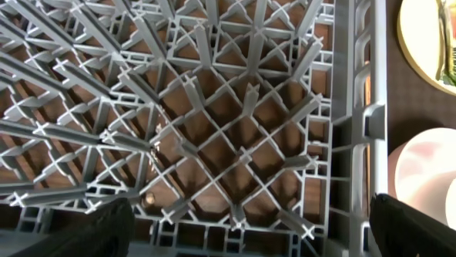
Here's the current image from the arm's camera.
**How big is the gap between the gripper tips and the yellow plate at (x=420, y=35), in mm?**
around 358 millimeters

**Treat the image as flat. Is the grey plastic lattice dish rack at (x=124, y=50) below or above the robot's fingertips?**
above

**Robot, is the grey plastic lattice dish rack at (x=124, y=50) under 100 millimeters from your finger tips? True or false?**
false

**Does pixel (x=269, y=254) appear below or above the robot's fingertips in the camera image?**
below

